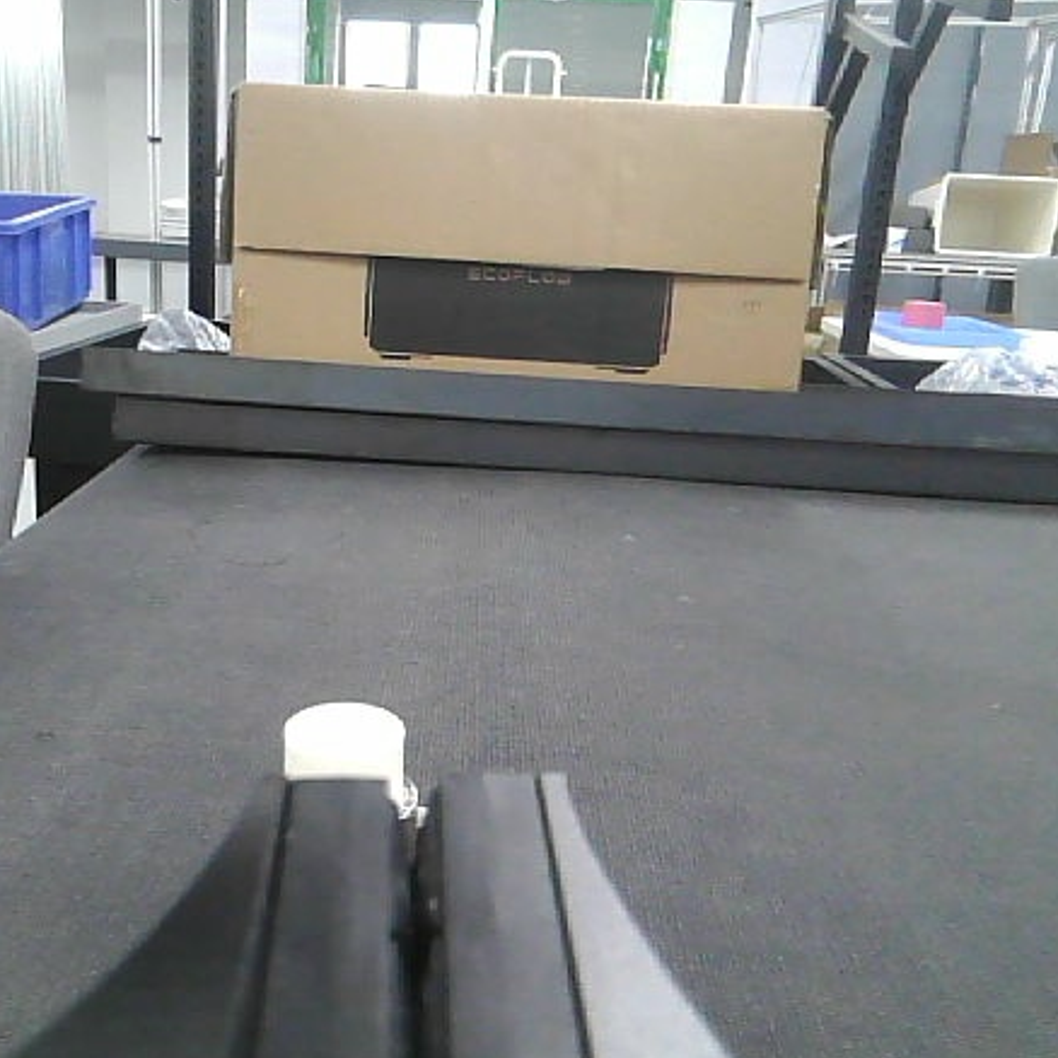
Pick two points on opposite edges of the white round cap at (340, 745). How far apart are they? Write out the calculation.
Actual size ≈ 3.5 cm
Endpoints: (282, 728), (405, 765)
Apparent size = √((405 - 282)² + (765 - 728)²) = 128 px
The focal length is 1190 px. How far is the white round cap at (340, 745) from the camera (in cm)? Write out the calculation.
Distance from the camera = focal length · actual size / apparent size = 1190 · 3.5 / 128 = 32.5 cm
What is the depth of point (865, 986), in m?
0.360
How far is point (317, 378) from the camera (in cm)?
92.3
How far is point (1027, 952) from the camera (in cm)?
38.0
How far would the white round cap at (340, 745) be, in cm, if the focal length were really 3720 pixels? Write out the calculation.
Distance from the camera = focal length · actual size / apparent size = 3720 · 3.5 / 128 = 101.7 cm
